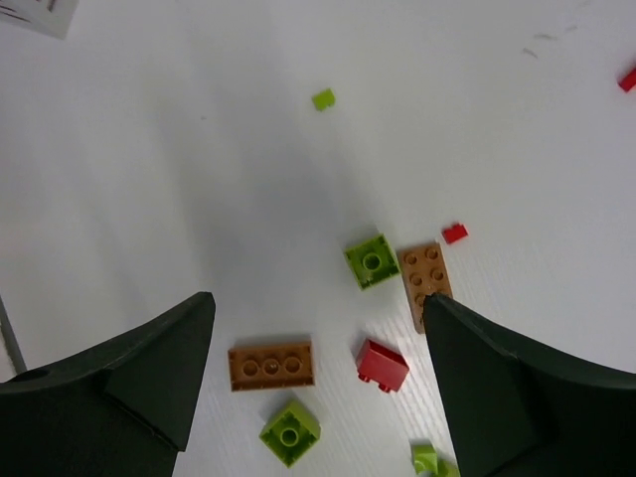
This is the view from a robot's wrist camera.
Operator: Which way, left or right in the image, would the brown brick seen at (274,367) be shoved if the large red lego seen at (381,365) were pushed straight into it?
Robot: left
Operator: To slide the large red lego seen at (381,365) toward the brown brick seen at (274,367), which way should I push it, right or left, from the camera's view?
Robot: left
